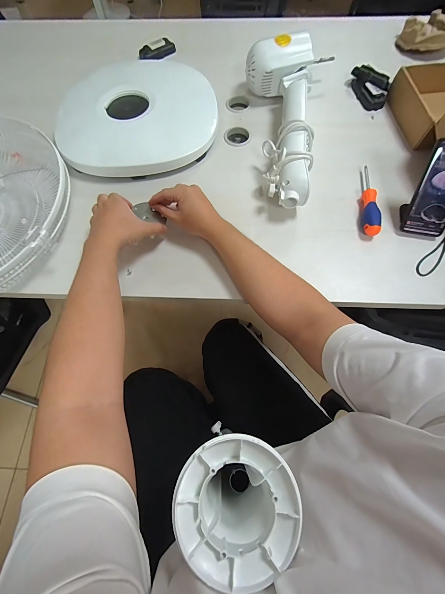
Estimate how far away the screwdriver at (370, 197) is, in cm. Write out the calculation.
Opposite edges: (366, 165), (366, 236)
Actual size across the view ~ 14.9 cm
Size in the image = 236 - 165 = 71 px
Focal length ~ 260 px
Distance from the camera = focal length * actual size / size in the image = 260 * 14.9 / 71 = 54.6 cm
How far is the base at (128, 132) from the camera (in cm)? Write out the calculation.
Opposite edges: (55, 120), (217, 120)
Actual size across the view ~ 39.7 cm
Size in the image = 217 - 55 = 162 px
Distance from the camera = focal length * actual size / size in the image = 260 * 39.7 / 162 = 63.7 cm
